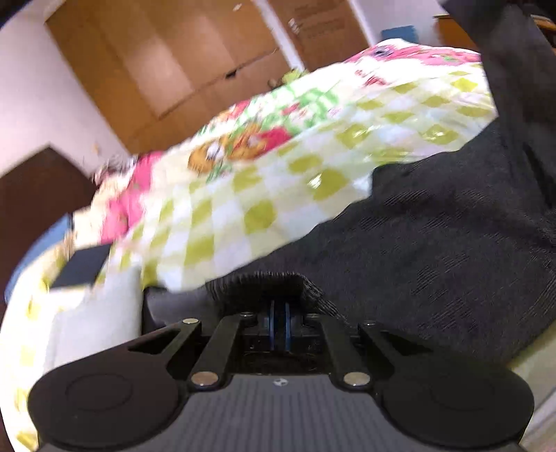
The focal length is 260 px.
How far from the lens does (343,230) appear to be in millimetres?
270

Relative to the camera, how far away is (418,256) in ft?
0.67

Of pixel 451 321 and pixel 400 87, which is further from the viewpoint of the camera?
pixel 400 87

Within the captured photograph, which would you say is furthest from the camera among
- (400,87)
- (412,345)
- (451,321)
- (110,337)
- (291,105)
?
(291,105)

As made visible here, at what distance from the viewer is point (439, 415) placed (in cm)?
4.0

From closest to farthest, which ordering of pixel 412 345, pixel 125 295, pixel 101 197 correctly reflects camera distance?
pixel 412 345, pixel 125 295, pixel 101 197

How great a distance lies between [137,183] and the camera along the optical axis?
988 mm

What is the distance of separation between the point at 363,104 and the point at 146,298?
22.53 inches

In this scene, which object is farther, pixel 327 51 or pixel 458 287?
pixel 327 51

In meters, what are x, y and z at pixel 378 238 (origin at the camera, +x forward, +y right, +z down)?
(0.241, 0.094, -0.004)

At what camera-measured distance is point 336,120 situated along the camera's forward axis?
1.709 ft

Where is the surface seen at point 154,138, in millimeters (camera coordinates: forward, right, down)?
(1959, -1095, -906)

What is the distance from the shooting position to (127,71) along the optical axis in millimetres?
1557

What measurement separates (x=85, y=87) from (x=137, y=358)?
262.5 centimetres

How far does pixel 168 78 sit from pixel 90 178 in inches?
43.66

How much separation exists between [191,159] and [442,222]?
0.76m

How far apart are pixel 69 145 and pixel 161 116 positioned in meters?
0.85

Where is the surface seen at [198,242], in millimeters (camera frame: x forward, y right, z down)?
(397, -129, 0)

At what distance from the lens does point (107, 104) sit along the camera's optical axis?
1673 millimetres

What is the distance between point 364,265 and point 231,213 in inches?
9.67

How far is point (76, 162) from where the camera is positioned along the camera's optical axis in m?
1.31

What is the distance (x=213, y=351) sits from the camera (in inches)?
2.91

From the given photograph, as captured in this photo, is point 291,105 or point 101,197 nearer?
point 291,105
